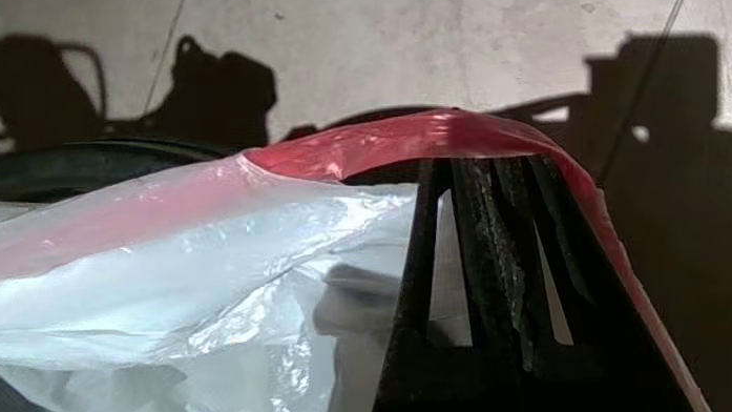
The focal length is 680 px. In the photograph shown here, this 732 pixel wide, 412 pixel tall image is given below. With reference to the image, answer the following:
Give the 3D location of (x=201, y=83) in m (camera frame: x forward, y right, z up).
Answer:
(0.475, -0.111, 0.084)

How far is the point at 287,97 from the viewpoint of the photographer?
450 mm

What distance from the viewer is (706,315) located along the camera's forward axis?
1.164 feet

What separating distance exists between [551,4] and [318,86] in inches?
6.11

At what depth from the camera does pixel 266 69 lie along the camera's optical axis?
0.455 metres

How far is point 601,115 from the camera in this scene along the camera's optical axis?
0.370 m

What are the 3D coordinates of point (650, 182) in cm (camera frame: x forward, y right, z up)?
(36.1, 15.7, 1.3)

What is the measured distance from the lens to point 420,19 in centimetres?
41.1

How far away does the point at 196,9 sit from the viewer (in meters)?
0.475

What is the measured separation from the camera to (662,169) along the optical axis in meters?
0.358

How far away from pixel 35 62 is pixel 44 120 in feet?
0.149

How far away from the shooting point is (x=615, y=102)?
366 mm

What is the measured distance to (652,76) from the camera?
357mm

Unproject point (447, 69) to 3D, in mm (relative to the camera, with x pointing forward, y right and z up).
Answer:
(404, 50, 82)
